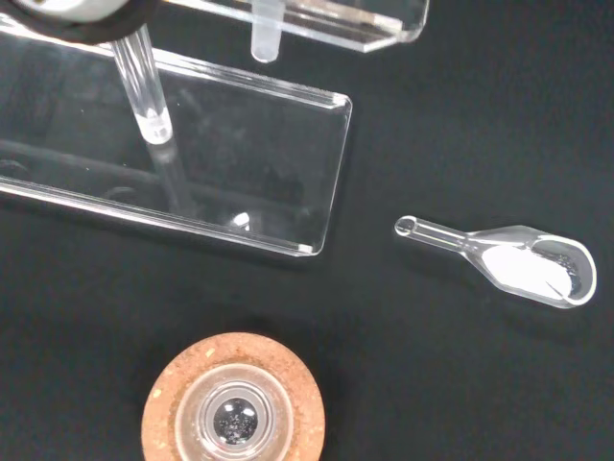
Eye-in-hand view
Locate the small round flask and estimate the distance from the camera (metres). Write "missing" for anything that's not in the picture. x=232, y=421, 0.260 meters
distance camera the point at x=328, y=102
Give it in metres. 0.336 meters
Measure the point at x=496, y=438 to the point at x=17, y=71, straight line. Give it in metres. 0.316 meters
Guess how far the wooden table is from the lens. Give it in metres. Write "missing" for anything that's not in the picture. missing
